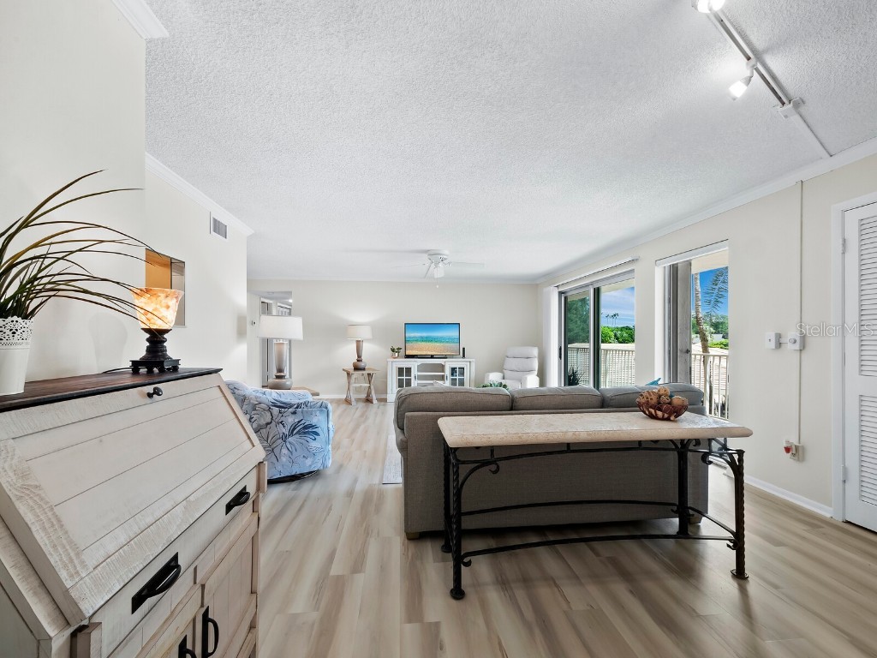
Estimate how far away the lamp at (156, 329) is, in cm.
123.2
